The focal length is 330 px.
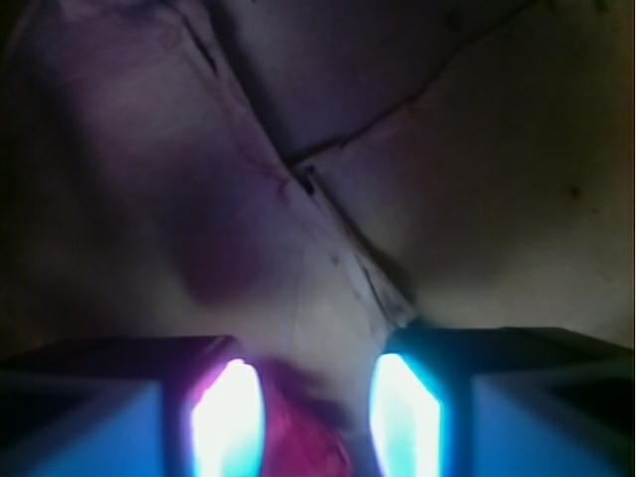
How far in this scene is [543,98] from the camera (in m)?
0.070

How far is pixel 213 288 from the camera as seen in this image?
9.5cm

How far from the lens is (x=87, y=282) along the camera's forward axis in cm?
9.3

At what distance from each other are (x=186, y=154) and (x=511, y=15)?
0.248 feet

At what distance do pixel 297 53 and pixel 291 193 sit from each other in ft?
0.100

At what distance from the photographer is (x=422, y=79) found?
0.068 metres

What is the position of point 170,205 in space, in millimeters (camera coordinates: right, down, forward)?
(-33, -10, 81)

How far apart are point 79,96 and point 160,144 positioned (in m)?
0.020

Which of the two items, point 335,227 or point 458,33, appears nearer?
point 458,33

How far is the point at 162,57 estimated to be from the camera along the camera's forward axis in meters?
0.064

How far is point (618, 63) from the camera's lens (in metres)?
0.065

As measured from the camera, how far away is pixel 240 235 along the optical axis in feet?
0.282

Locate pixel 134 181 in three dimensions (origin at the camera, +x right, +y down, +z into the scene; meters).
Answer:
(-0.040, -0.015, 0.078)

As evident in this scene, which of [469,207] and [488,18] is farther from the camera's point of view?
[469,207]

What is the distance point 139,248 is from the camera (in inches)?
3.45

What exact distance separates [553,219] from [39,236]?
0.463 ft

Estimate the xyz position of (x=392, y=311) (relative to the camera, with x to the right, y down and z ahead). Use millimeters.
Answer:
(27, 21, 99)

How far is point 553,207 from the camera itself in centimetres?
8.4

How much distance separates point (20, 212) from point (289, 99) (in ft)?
0.251
